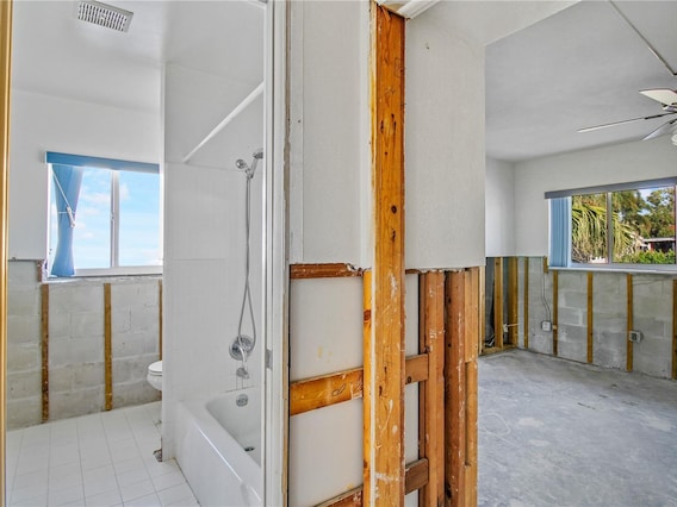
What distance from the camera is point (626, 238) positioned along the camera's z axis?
470cm

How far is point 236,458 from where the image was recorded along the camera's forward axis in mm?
1856

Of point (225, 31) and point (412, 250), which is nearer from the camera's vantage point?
point (412, 250)

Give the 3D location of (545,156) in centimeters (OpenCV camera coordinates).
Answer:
(285, -134, 524)

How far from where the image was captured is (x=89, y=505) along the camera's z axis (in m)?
2.15

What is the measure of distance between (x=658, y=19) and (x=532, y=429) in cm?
290

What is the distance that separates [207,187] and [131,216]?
1.41 meters

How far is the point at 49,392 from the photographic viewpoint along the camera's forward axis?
10.3ft

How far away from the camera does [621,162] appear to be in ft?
14.8

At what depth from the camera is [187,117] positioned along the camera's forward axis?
8.85 ft

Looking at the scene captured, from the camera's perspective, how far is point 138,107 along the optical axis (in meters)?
3.51

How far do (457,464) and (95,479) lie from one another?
6.99ft

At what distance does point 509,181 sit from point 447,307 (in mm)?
4680

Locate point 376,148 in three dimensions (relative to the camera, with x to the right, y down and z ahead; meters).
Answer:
(0.13, -0.36, 1.33)

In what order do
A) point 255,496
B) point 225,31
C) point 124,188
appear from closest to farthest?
point 255,496
point 225,31
point 124,188

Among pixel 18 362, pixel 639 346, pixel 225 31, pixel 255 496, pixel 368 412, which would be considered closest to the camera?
pixel 368 412

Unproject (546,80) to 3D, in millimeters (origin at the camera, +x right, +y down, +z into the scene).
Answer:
(1589, -1323, 2908)

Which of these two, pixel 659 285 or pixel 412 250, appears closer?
pixel 412 250

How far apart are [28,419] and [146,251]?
1555 millimetres

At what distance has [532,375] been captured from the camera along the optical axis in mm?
4406

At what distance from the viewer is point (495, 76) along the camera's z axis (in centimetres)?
289

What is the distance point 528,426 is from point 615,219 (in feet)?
10.4

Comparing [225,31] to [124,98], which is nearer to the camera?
[225,31]
